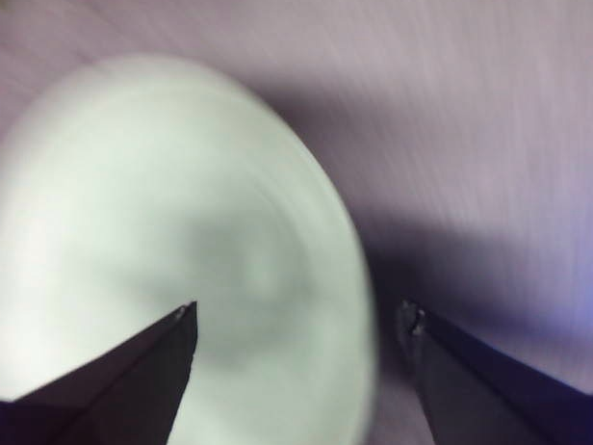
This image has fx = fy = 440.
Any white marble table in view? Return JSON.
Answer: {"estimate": false}
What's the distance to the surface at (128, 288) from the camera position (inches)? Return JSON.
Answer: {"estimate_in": 8.2}
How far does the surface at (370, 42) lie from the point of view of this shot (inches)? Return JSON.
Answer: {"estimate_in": 6.4}
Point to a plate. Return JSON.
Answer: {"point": [129, 206]}
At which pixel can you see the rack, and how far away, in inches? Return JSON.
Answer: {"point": null, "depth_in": null}
